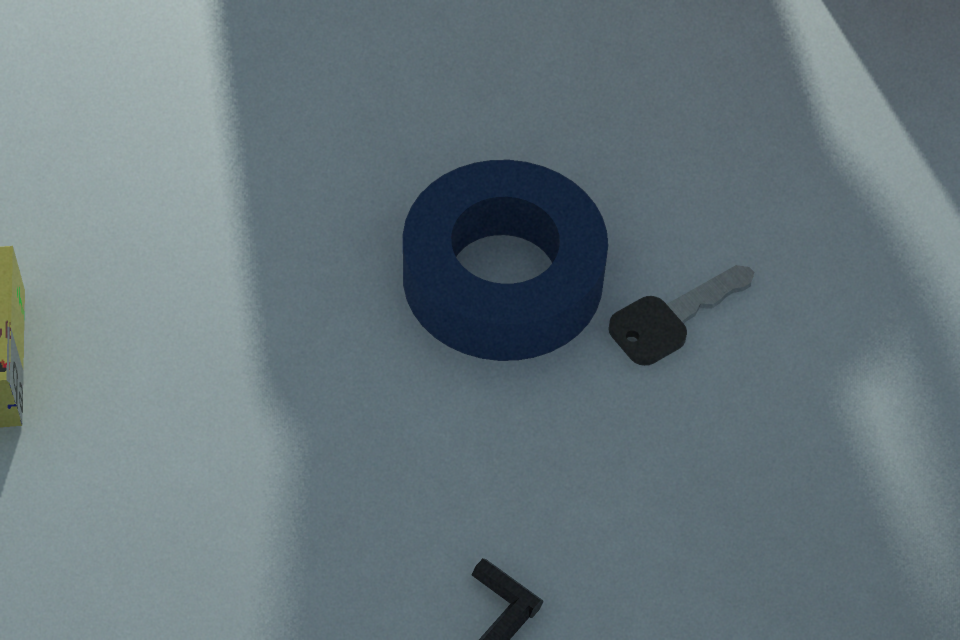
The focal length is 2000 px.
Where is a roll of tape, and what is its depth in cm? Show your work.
Location: (501, 307)
Edges: (403, 260), (606, 260)
Apparent size = 606 - 403 = 203 px
Actual size ≈ 5.9 cm
Depth = focal length · actual size / apparent size = 2000 · 5.9 / 203 = 58.1 cm
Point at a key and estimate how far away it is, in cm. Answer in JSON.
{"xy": [669, 319], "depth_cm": 59.2}
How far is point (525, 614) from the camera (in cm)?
53.4
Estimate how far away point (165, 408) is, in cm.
57.3
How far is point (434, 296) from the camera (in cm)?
57.5
